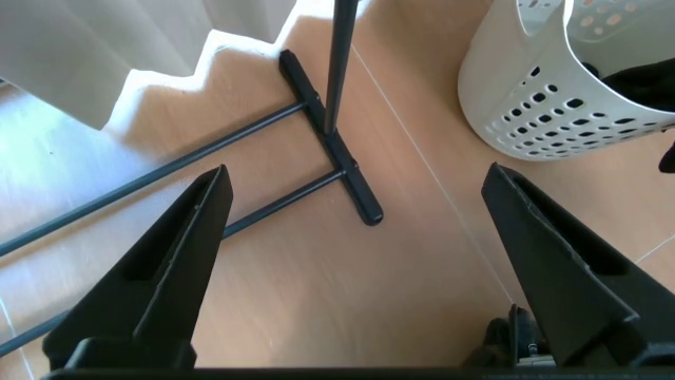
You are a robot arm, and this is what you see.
Check whether the point at x=615, y=240 lies at a greater depth than the point at x=495, y=106.
A) Yes
B) No
A) Yes
Check whether the point at x=282, y=97 lies at a greater depth than the point at x=550, y=88.
A) Yes
B) No
A) Yes
distance from camera to the point at x=262, y=333?
A) 36.3 centimeters
B) 62.8 centimeters
B) 62.8 centimeters
Distance between the point at x=282, y=97 and the point at x=262, y=333 please
A) 28.2 centimeters
B) 46.7 centimeters
B) 46.7 centimeters
how far away is the point at x=550, y=88 from the point at x=287, y=239
A) 108.3 centimeters
B) 22.6 centimeters
C) 49.5 centimeters
C) 49.5 centimeters
